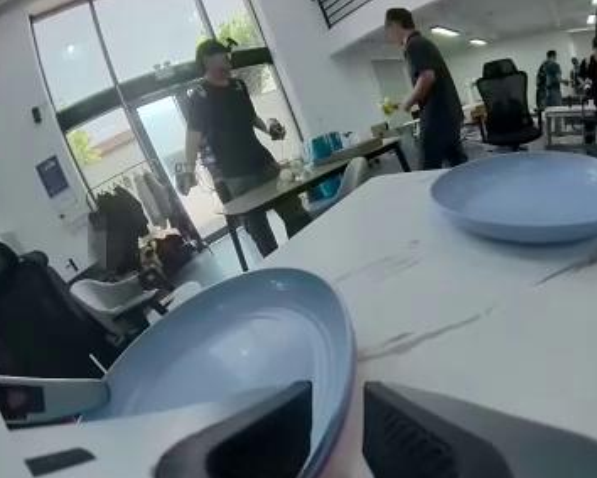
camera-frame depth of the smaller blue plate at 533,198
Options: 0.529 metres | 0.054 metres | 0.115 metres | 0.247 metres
0.247 metres
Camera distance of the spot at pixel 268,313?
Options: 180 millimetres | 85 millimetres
180 millimetres
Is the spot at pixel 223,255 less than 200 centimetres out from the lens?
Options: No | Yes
No
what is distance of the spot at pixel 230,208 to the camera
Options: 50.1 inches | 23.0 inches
50.1 inches
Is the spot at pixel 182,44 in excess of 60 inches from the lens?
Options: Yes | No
Yes
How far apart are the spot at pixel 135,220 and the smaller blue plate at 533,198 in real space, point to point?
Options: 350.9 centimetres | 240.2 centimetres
350.9 centimetres
